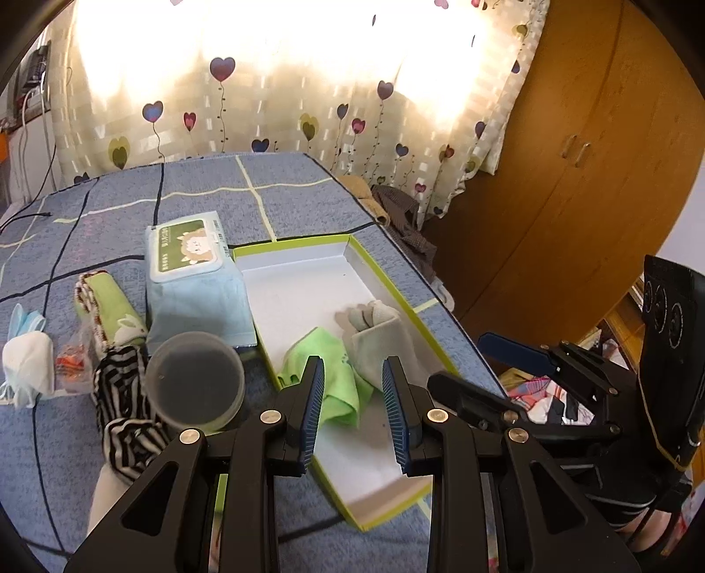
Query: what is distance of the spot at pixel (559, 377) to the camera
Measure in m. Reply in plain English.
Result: Around 0.13 meters.
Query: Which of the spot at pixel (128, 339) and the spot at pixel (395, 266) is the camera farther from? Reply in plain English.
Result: The spot at pixel (395, 266).
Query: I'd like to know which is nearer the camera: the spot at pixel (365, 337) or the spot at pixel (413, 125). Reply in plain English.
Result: the spot at pixel (365, 337)
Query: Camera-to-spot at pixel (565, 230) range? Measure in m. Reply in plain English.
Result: The camera is 0.65 meters from the spot at pixel (565, 230).
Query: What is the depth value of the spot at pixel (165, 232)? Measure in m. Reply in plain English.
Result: 0.21 meters, roughly.
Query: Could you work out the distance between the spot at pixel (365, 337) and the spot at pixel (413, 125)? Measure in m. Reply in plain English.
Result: Approximately 0.80 meters.
